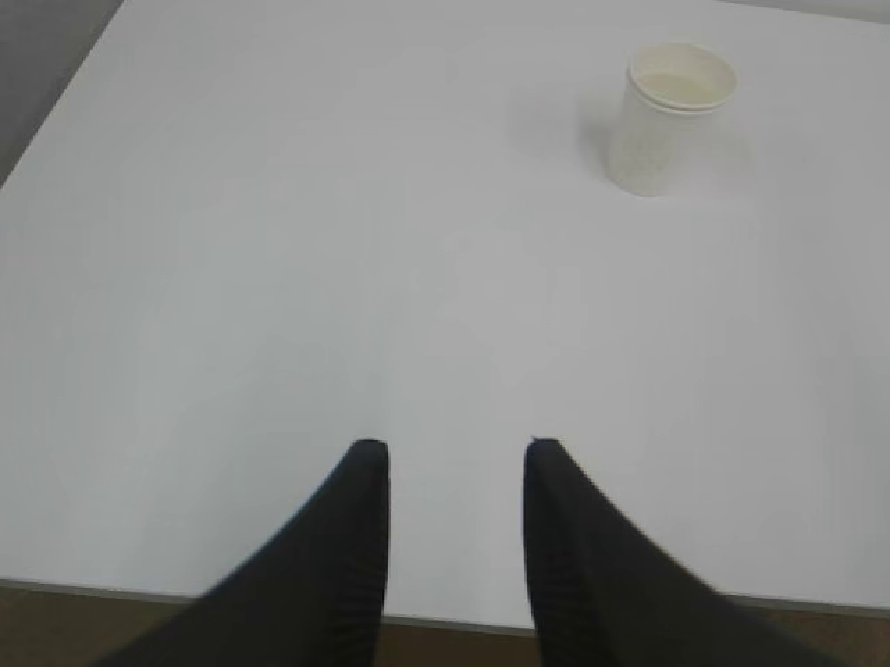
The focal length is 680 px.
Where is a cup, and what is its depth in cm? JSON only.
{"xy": [677, 82], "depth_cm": 47.3}
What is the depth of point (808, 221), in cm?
49.5
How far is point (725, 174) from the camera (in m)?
0.519
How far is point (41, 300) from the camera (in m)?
0.402
